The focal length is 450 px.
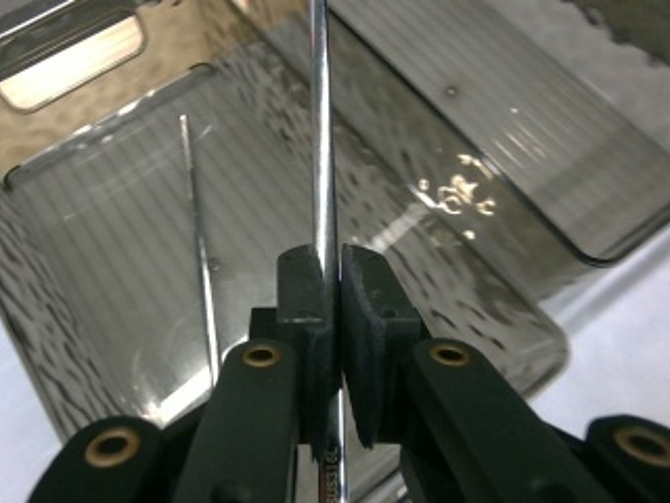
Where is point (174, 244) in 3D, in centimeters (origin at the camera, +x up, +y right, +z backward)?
(0.4, -8.9, -24.4)

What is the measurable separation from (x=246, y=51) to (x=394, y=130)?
0.088m

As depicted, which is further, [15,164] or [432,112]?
[15,164]

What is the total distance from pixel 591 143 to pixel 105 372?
301 mm

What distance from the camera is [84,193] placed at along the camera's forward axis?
253 millimetres

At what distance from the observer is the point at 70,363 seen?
0.593ft

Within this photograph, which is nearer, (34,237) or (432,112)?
(432,112)

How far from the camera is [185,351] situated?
0.223 metres

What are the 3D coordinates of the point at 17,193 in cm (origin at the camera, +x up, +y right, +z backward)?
(3.4, -18.8, -24.9)

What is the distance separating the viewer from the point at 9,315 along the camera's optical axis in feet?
0.508

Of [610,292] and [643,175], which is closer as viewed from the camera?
[610,292]

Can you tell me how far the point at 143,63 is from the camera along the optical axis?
0.877ft

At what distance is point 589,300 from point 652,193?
78 millimetres

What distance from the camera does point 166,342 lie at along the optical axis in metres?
0.224

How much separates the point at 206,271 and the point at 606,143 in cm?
24.5

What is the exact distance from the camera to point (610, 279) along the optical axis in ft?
0.831

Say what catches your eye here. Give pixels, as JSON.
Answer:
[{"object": "thin metal rod", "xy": [321, 135]}]

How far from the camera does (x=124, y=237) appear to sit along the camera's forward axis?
9.62 inches
